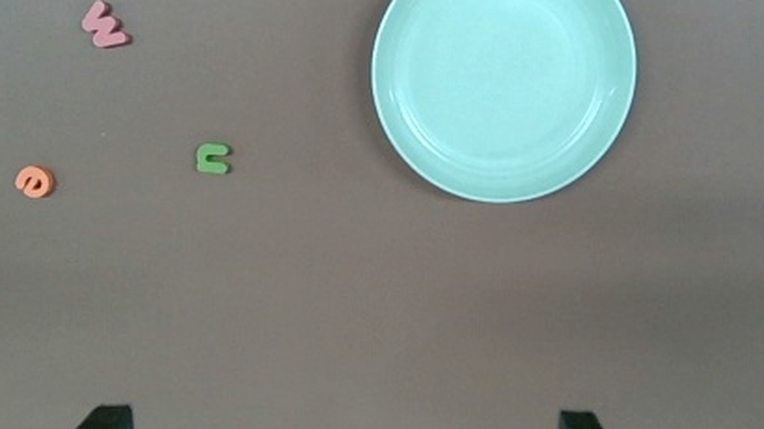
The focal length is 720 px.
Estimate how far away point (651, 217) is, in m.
0.585
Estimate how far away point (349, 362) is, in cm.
61.0
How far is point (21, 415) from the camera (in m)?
0.620
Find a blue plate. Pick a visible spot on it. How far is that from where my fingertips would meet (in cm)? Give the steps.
Where the fingertips would meet: pixel (352, 428), depth ≈ 16.4 cm
Blue plate: pixel (504, 45), depth ≈ 55.4 cm
Forward = object depth − fingertip depth = 55.4 − 16.4 = 39.0 cm
Right of the fingertips ≈ 9.1 cm
Down from the fingertips ≈ -15.1 cm
Distance = √(forward² + right² + down²) = √(39.0² + 9.1² + (-15.1)²) = 42.8 cm
